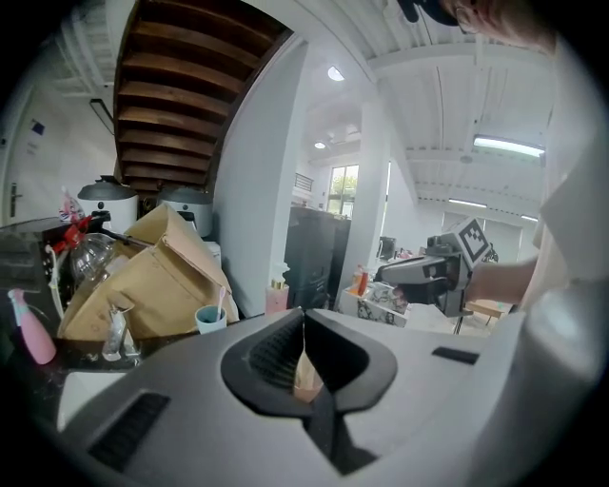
Prompt: Depth to the cup near (211, 319), please. Not visible? Then just say "missing".
Response: 33.1 cm

